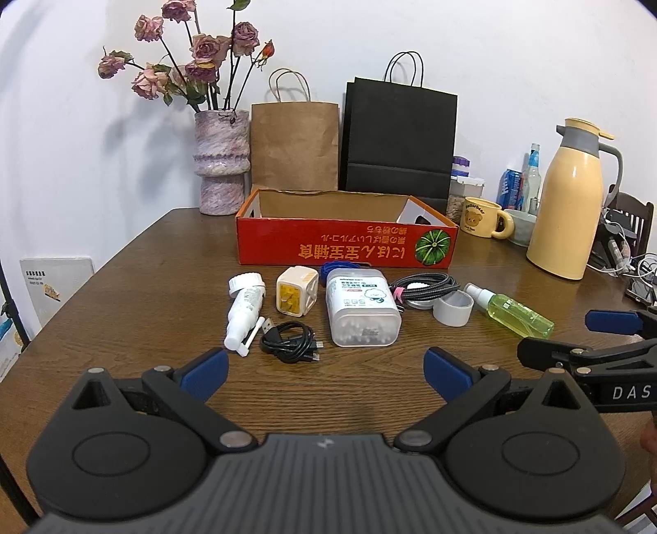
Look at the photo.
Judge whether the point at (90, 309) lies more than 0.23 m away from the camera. yes
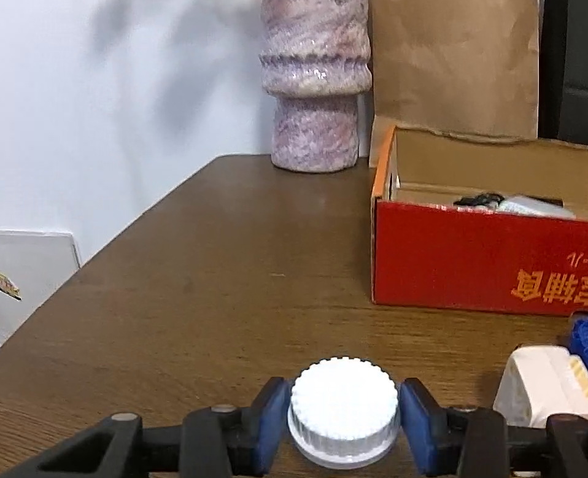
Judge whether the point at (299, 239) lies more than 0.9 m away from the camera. no
